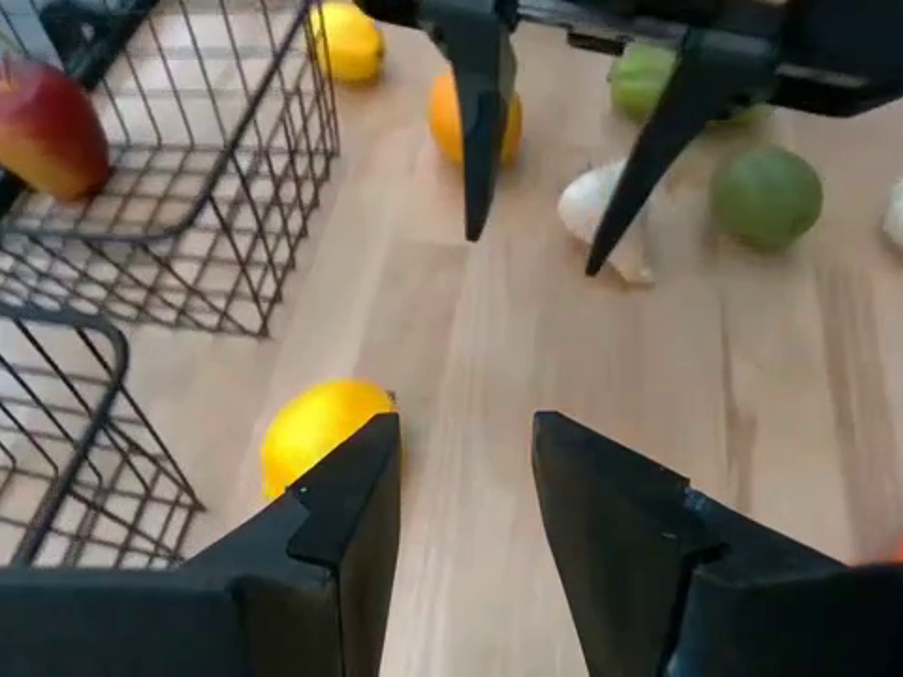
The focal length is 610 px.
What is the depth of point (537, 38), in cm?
46.8
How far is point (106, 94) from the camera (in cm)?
50.9
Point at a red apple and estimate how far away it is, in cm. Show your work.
Pixel: (31, 113)
Edge pixels: (6, 168), (84, 90)
Span in the image = √((84 − 6)² + (168 − 90)²) = 110 px
Physical span ≈ 7.5 cm
Distance from the camera = focal length × physical span ÷ span in the image = 610 × 7.5 ÷ 110 = 41.6 cm
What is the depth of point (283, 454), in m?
0.26
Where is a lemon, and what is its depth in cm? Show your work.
Pixel: (332, 410)
Edge pixels: (262, 465), (370, 384)
Span in the image = √((370 − 262)² + (465 − 384)²) = 135 px
Physical span ≈ 6.0 cm
Distance from the camera = focal length × physical span ÷ span in the image = 610 × 6.0 ÷ 135 = 27.1 cm
